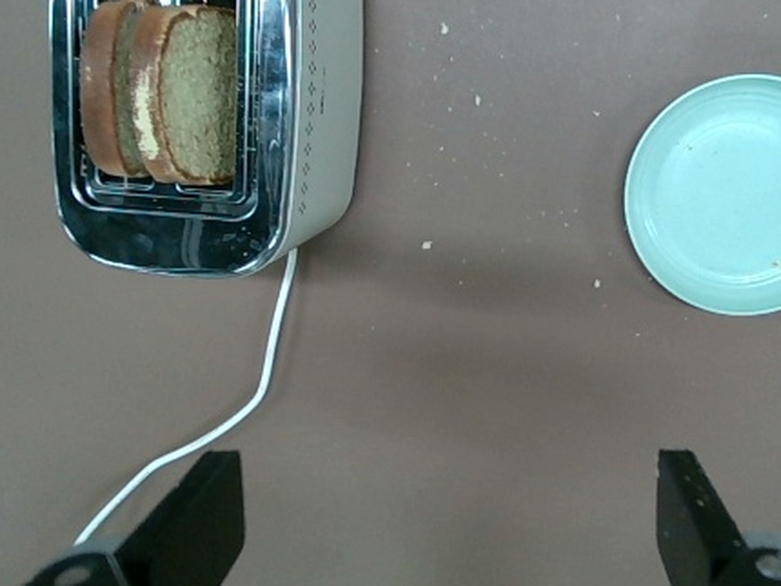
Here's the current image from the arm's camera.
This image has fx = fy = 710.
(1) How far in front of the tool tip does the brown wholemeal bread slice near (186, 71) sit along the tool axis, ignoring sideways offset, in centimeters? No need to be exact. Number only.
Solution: 25
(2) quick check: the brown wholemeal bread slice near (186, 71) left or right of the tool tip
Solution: left
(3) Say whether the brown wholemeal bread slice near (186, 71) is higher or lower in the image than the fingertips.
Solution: higher
